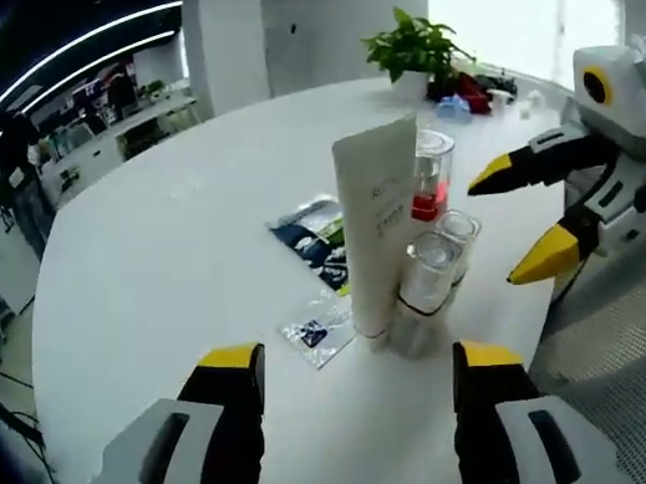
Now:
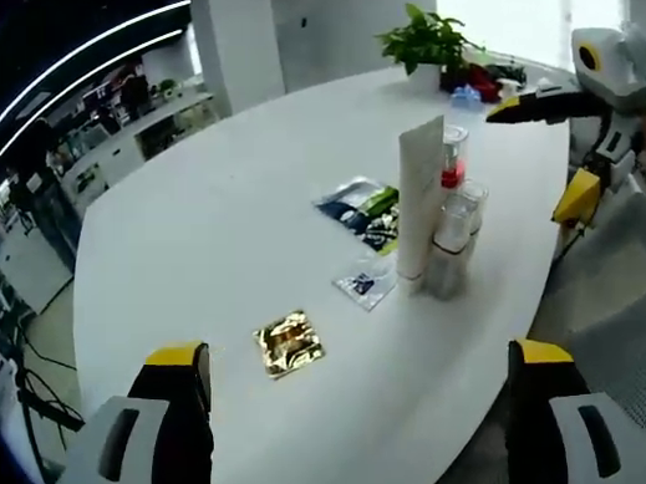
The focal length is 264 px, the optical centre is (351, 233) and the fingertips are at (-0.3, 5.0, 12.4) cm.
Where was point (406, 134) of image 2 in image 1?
[346, 142]
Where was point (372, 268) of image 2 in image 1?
[326, 313]
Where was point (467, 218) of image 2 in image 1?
[447, 268]
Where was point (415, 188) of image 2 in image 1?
[367, 223]
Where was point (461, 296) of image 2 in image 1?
[435, 355]
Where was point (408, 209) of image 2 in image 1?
[359, 251]
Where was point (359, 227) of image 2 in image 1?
[316, 258]
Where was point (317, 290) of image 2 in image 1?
[260, 336]
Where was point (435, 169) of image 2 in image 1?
[403, 194]
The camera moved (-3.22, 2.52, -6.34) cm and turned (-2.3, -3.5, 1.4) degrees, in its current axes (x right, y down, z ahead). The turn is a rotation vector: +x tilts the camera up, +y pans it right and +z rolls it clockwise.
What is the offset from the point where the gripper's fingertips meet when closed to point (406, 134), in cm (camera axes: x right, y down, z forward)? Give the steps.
In image 1: (346, 142)
Lens distortion: too large to triangulate
Depth ~ 15.6 cm
Right of the camera ~ 3.5 cm
Down from the camera ~ -6.2 cm
Offset = (right, down, depth) - fingertips = (3.5, -6.2, 15.6) - (-0.3, 5.0, 12.4) = (3.8, -11.2, 3.2) cm
Between the fingers? no
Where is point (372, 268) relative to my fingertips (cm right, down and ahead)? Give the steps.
In image 1: (326, 313)
Lens distortion: small
Corrected for the turn = (326, 313) rotated by (2.3, 3.5, -1.4) degrees = (344, 302)
Parallax in y = 302 - 268 = 34 px
Pixels from centre = 302 - 233 = 69 px
Depth = (focal length * move down - pixels from centre * move ahead) / parallax = (264 * 2.52 - 69 * (-6.34)) / 34 = (665.28 - (-437.46)) / 34 = 1102.74 / 34 = 32.4 cm
Right of the camera = (x - centre x) * depth / focal length = (372 - 351) * 32.4 / 264 = 2.6 cm
Down from the camera = (y - centre y) * depth / focal length = (268 - 233) * 32.4 / 264 = 4.3 cm
Offset = (right, down, depth) - fingertips = (2.6, 4.3, 32.4) - (-0.3, 5.0, 12.4) = (2.9, -0.7, 20.0) cm
Between the fingers? no
